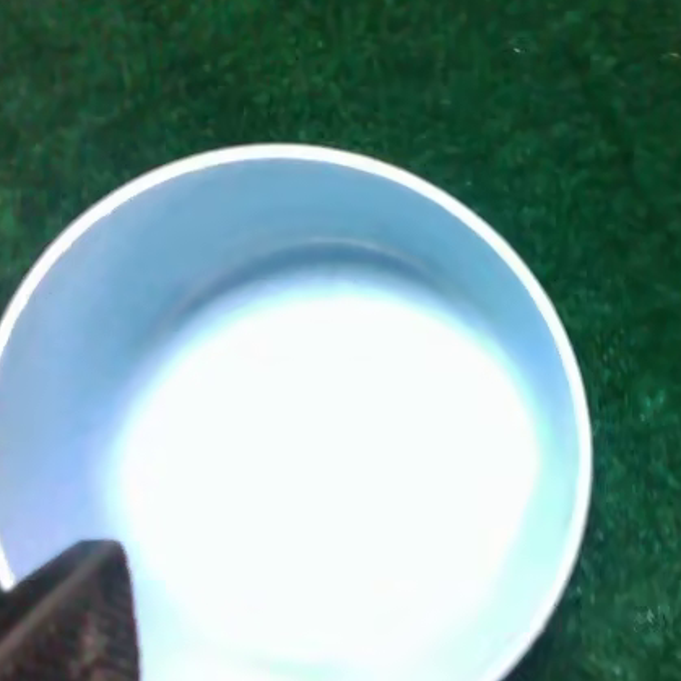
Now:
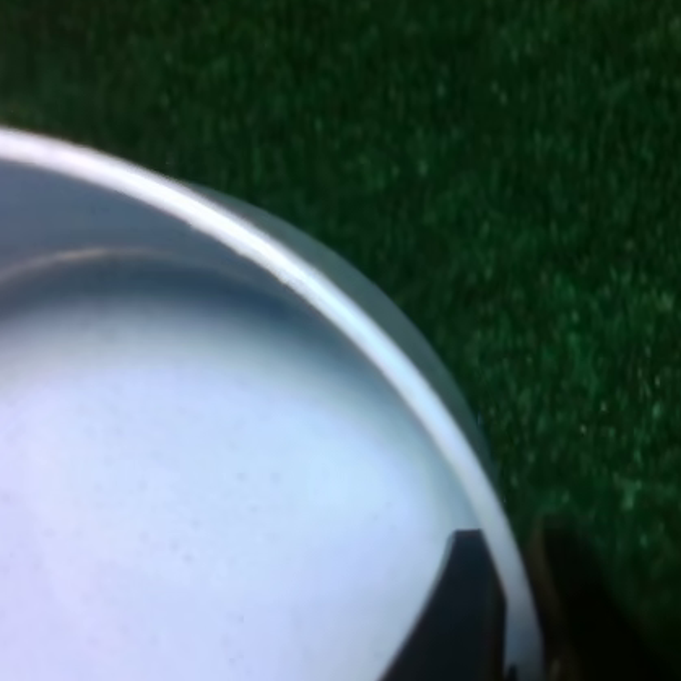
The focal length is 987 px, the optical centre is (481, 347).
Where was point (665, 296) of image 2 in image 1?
[606, 305]
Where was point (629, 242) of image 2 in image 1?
[584, 273]
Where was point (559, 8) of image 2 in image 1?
[537, 140]
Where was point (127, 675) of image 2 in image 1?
[287, 540]
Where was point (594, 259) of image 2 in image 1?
[563, 284]
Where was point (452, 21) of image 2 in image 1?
[475, 149]
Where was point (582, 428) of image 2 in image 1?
hidden
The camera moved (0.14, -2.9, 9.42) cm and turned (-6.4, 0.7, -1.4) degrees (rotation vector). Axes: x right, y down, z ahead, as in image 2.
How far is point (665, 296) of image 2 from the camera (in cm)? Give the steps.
Same point in image 1: (606, 305)
Lens distortion: small
Without the rotation = (606, 305) rotated by (6.4, -0.7, 1.4) degrees = (597, 197)
Shift in y = 197 - 296 = -99 px
Pixels from centre = 197 - 347 = -150 px
Depth = (focal length * move down - pixels from centre * move ahead) / shift = (987 * (-2.9) - (-150) * 9.42) / (-99) = (-2862.3 - (-1413)) / (-99) = -1449.3 / (-99) = 14.6 cm
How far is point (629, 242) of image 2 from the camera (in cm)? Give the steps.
Same point in image 1: (584, 273)
Lens distortion: small
Without the rotation = (584, 273) rotated by (6.4, -0.7, 1.4) degrees = (576, 163)
Shift in y = 163 - 242 = -79 px
Pixels from centre = 163 - 347 = -184 px
Depth = (focal length * move down - pixels from centre * move ahead) / shift = (987 * (-2.9) - (-184) * 9.42) / (-79) = (-2862.3 - (-1733.28)) / (-79) = -1129.02 / (-79) = 14.3 cm
